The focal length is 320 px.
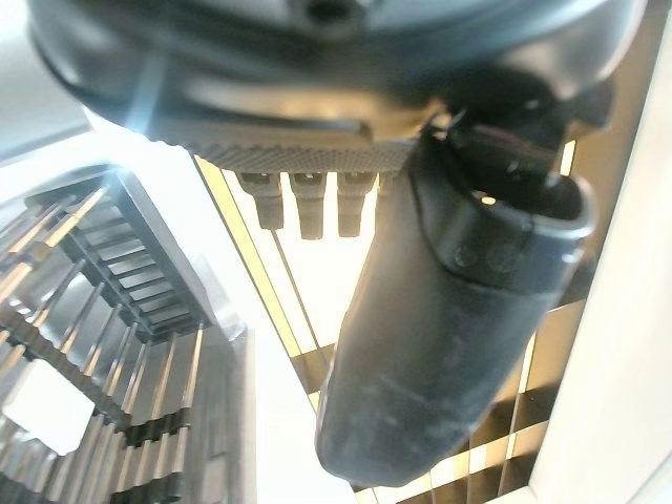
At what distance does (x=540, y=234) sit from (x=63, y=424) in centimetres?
32.0

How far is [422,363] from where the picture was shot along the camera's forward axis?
2.18 inches

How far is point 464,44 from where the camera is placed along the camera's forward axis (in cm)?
4.3

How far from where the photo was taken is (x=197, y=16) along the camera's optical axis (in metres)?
0.04

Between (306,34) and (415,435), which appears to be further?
(415,435)

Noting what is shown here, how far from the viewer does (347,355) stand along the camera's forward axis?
6.5cm

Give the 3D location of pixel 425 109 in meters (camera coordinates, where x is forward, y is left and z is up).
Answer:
(0.051, -0.012, 0.025)

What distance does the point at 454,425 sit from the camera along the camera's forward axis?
61mm

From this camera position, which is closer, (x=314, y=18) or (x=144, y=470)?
(x=314, y=18)

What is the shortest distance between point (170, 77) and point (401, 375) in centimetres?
6.0

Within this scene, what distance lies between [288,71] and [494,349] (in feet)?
0.17

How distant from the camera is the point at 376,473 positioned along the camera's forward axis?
72 millimetres

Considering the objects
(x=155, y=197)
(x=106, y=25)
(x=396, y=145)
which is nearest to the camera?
(x=106, y=25)

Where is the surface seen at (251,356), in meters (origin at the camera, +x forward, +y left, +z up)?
(0.422, 0.128, -0.118)

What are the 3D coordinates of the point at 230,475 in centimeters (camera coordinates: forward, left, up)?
(30.6, 11.3, -19.8)

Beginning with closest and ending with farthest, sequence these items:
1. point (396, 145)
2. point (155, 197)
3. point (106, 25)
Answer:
point (106, 25) < point (396, 145) < point (155, 197)

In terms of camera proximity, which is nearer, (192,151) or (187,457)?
(192,151)

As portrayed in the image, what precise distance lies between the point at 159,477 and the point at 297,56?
1.069 ft

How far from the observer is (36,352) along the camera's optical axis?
23.3 cm

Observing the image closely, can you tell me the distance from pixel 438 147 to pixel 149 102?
46mm

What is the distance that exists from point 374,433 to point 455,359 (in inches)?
1.02

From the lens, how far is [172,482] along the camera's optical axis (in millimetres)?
253

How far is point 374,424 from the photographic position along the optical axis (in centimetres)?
6.5
